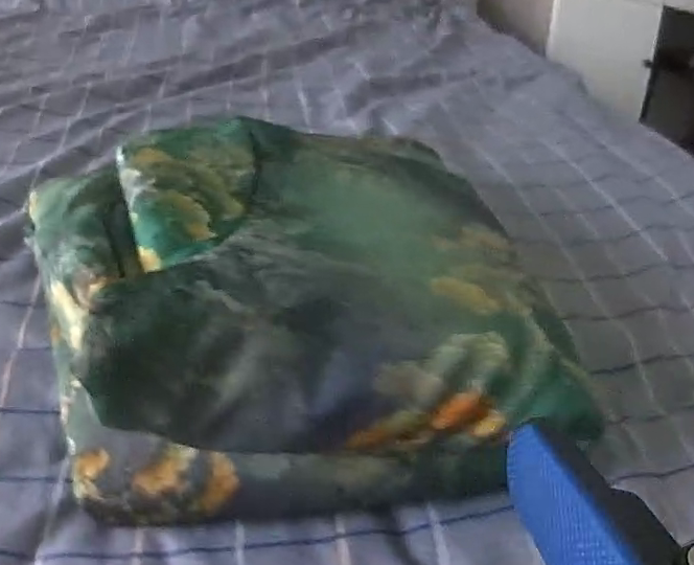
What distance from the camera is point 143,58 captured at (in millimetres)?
876

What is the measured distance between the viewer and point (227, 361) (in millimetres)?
214

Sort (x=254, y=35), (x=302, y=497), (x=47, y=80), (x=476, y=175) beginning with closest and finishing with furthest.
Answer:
(x=302, y=497), (x=476, y=175), (x=47, y=80), (x=254, y=35)

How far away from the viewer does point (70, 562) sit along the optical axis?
0.250 metres

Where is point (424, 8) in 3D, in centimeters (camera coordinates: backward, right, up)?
(-129.9, 18.4, 58.4)

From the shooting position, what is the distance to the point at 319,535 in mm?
278

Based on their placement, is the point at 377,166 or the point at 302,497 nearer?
the point at 302,497

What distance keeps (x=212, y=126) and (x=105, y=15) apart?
0.878 meters

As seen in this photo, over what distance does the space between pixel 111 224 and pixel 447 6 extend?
1280mm

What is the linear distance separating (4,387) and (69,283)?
11.3 centimetres

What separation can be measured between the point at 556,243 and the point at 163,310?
0.410 meters

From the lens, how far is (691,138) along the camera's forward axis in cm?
222.1

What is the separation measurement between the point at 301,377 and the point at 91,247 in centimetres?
13.6

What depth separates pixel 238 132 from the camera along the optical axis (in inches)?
14.97

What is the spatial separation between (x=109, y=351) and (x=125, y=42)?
905 millimetres

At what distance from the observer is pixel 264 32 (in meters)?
1.047

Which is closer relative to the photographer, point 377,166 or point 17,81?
point 377,166

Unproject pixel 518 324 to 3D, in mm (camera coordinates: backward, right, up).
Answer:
(-282, 78, -19)

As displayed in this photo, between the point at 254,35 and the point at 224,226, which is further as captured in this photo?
the point at 254,35

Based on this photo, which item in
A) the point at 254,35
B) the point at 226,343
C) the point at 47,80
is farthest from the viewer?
the point at 254,35

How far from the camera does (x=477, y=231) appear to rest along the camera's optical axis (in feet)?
1.162

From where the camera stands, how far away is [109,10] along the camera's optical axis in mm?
1106

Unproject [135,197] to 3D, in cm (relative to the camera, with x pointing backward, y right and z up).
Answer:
(-31.7, -10.9, 4.4)
